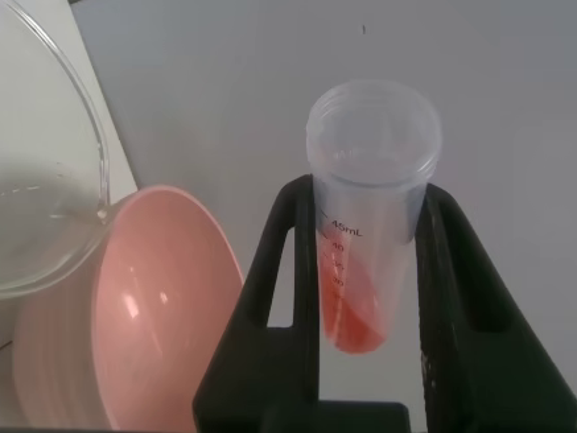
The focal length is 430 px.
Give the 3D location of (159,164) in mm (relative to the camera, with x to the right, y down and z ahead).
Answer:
(-97, -39, 334)

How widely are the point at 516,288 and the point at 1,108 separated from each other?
1.148 ft

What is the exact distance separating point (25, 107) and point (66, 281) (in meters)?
0.131

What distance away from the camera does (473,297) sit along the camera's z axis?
84 millimetres

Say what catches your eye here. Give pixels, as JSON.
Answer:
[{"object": "red tube", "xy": [363, 222]}]

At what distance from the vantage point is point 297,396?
6.8 centimetres

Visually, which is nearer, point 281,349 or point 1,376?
point 281,349

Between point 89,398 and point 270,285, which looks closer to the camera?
point 270,285

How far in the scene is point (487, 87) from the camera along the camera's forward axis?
0.907ft

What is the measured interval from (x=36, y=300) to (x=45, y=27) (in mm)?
191

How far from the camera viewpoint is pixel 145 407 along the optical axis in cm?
25.4

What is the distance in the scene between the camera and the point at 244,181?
32.5 cm

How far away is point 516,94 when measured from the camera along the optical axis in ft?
0.900

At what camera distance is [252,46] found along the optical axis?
0.977ft

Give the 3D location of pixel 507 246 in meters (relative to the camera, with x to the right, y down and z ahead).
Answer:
(0.162, 0.022, 0.302)

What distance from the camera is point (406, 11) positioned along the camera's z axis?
0.897 feet
